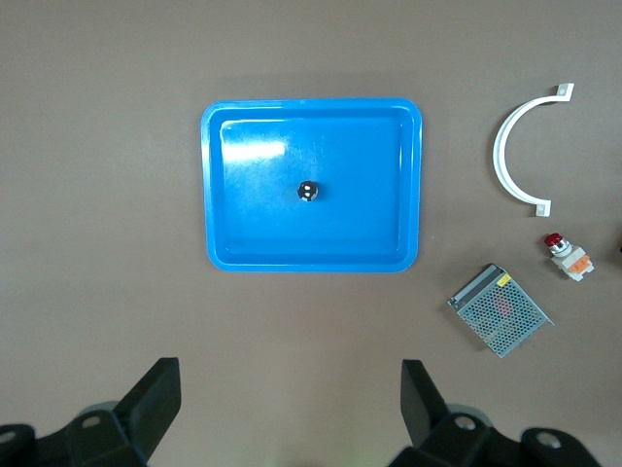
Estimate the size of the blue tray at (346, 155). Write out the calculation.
True span ≈ 32.9 cm
Edges: (204, 185), (419, 185)
Apparent span = 419 - 204 = 215 px
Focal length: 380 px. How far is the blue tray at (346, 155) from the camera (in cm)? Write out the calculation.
Depth = focal length · true span / apparent span = 380 · 32.9 / 215 = 58.1 cm
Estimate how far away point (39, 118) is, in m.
0.60
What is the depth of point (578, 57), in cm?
55.6
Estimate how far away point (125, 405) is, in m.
0.12
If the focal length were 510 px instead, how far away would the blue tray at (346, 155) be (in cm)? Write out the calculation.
Depth = focal length · true span / apparent span = 510 · 32.9 / 215 = 78.0 cm
